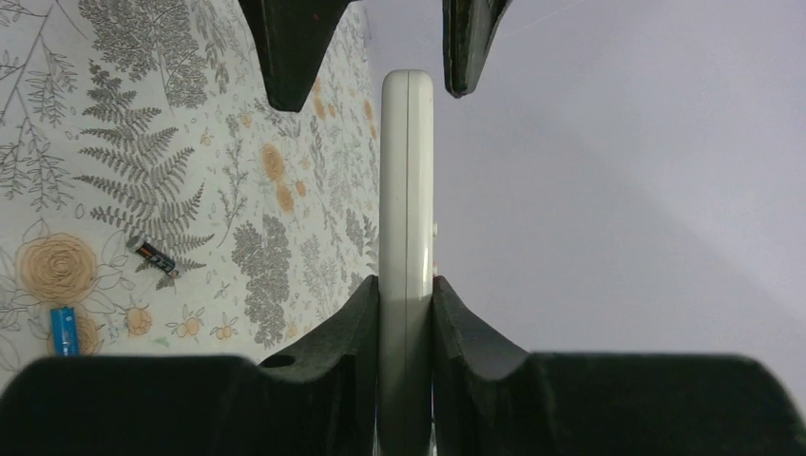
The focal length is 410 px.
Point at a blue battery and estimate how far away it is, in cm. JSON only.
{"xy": [63, 315], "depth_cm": 21.9}
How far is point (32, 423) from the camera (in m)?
0.031
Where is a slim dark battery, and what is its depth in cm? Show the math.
Position in the image: (138, 246)
Opposite edges: (130, 240), (181, 273)
Span in pixels = √((181 - 130)² + (273 - 240)²) = 61 px
Physical span ≈ 4.0 cm
Depth = focal length · physical span / span in pixels = 410 · 4.0 / 61 = 26.9 cm
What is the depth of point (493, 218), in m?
0.760
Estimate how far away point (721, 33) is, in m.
0.643
